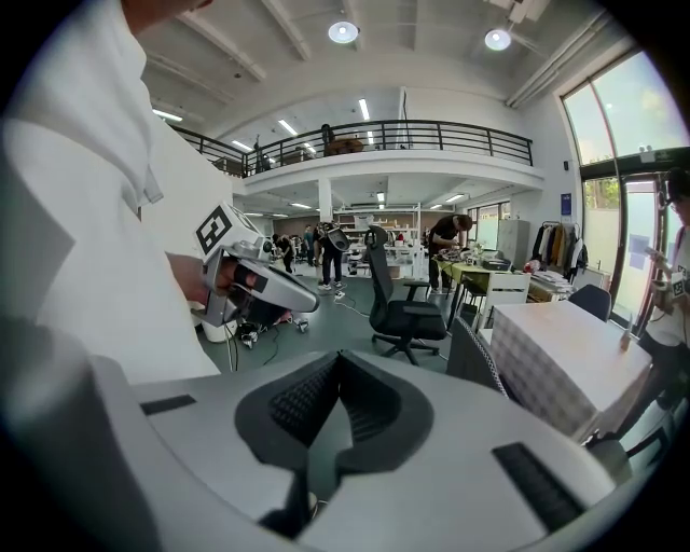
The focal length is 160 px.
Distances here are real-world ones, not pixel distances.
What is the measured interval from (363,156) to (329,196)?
1.150 m

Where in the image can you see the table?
[577,368]

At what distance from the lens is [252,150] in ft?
13.904

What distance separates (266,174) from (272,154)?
35.12 inches

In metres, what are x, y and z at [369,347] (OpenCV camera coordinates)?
(0.252, 0.741, 1.539)

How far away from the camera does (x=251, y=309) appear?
0.211 meters

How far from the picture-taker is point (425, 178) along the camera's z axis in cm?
352.6

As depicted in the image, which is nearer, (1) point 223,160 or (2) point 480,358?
(2) point 480,358

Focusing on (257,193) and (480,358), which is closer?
(480,358)

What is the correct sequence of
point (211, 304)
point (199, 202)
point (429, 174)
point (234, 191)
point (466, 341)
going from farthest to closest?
point (234, 191)
point (429, 174)
point (199, 202)
point (466, 341)
point (211, 304)

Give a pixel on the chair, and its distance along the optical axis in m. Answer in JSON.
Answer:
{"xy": [477, 361], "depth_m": 0.345}

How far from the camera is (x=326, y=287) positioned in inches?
131.87

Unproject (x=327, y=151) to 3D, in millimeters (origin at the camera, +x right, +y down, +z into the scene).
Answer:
(-431, -3144, 3591)

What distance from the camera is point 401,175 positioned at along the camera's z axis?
3376mm

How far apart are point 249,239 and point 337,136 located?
4875mm

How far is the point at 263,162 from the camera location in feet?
13.415

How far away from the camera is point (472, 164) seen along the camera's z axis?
259.4 cm

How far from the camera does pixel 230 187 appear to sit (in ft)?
6.781

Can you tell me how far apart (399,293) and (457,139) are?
12.536 feet
